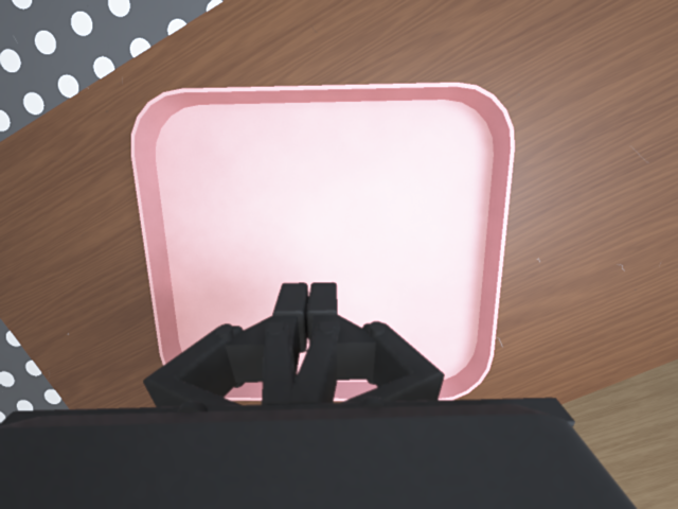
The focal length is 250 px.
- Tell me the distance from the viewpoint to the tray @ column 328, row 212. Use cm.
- about 17.9 cm
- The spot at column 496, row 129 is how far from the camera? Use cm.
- about 16.2 cm
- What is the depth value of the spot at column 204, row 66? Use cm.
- about 16.8 cm
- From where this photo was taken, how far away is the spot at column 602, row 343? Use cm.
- about 19.5 cm
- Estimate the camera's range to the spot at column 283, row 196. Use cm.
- about 17.8 cm
